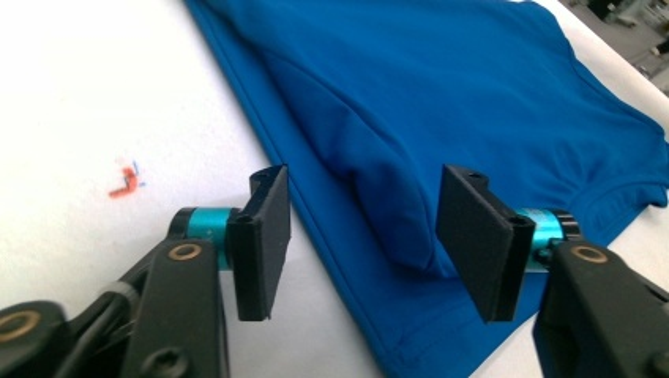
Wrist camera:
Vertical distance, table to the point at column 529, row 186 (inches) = 0.0
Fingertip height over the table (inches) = 0.9
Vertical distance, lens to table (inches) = 4.2
